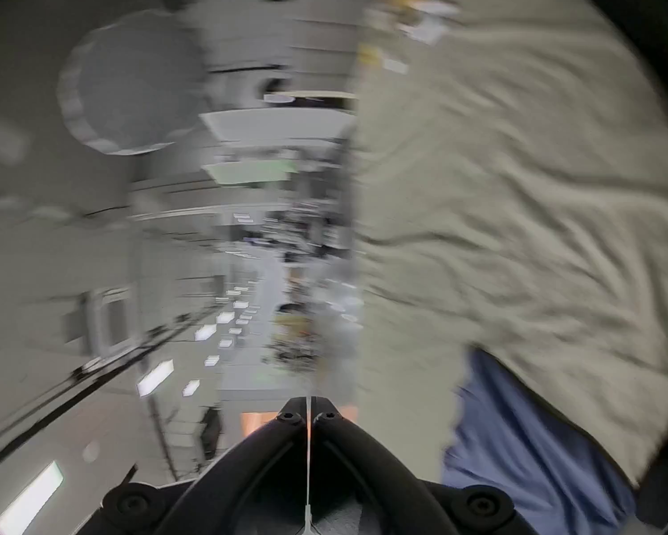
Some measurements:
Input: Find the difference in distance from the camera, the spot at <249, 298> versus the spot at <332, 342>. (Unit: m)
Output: Approximately 2.47m
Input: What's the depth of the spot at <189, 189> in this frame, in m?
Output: Approximately 5.41m
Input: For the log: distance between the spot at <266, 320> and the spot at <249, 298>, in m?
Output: Approximately 0.80m
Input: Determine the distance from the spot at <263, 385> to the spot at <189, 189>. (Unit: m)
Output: Approximately 5.63m
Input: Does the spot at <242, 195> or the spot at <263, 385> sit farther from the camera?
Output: The spot at <263, 385>
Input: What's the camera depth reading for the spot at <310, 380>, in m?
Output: Approximately 6.64m
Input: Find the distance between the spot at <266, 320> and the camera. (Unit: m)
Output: Approximately 6.84m
